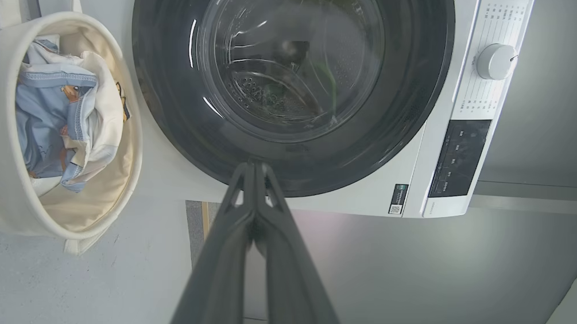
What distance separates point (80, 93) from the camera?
336 millimetres

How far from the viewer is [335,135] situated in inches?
19.15

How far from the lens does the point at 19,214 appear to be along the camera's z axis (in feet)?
0.962

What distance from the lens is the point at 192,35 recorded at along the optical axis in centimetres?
44.1

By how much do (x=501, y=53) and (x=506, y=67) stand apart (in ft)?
0.091

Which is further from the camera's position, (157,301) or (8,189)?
(157,301)

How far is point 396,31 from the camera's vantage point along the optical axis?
41.9 cm

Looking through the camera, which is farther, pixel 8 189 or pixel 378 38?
pixel 378 38

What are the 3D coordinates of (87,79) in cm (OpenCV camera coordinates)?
(-25.4, -10.4, 32.5)

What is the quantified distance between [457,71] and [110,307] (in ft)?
3.538

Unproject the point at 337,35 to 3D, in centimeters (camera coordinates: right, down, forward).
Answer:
(8.1, -20.8, 45.8)

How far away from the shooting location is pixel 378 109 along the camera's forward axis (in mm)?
455

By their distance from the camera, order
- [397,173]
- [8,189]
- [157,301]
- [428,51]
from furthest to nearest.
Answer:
[157,301] > [397,173] > [428,51] > [8,189]

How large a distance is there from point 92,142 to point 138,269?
83.3 cm

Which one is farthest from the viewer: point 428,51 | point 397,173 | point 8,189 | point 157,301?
point 157,301

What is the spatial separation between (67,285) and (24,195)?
53.2cm

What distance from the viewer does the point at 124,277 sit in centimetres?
90.6

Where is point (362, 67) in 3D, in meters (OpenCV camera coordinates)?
(0.121, -0.155, 0.466)

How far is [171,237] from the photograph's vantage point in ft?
4.123

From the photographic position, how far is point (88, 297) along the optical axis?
73.0 centimetres

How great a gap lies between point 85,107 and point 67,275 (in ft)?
1.836

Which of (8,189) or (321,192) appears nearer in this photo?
(8,189)

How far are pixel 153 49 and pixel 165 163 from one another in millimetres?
239
